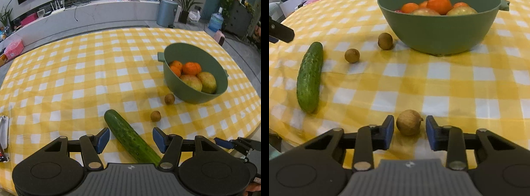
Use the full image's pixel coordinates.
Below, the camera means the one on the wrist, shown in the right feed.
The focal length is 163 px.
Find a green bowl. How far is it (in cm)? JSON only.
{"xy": [439, 38], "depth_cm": 19.9}
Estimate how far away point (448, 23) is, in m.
0.17
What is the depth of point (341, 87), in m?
0.23
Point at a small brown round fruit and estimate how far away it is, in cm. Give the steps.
Location: (409, 122)
Endpoints: (404, 136), (412, 109)
Size in pixels = sqrt((412 - 404)^2 + (136 - 109)^2) = 28 px
Physical size: about 2.9 cm
Distance = focal length * physical size / size in pixels = 163 * 2.9 / 28 = 16.9 cm
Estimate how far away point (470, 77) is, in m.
0.21
